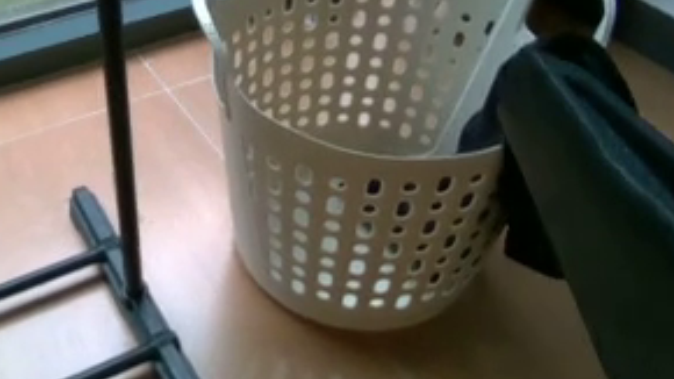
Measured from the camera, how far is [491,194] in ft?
2.516

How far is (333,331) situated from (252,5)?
1.292ft

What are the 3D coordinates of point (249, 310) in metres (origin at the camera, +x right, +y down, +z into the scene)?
(-0.105, 0.141, 0.908)

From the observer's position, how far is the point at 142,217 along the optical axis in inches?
38.65

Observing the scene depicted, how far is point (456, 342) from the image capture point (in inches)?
36.66

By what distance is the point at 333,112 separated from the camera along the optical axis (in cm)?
105.0

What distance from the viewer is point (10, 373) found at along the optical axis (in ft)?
2.605

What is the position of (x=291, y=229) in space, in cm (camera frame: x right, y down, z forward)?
(-4.9, 3.9, 79.0)

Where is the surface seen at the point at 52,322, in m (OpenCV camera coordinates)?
(-0.326, 0.154, 0.847)

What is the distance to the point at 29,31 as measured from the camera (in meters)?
1.117

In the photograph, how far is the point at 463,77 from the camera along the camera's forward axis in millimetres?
988

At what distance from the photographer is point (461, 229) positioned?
0.789 metres

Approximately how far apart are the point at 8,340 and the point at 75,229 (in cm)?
17.9

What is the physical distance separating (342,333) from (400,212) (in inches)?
8.60

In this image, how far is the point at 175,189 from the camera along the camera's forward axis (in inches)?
40.24

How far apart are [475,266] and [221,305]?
11.34 inches

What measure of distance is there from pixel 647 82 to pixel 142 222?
2.858 ft

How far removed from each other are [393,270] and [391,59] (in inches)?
12.65
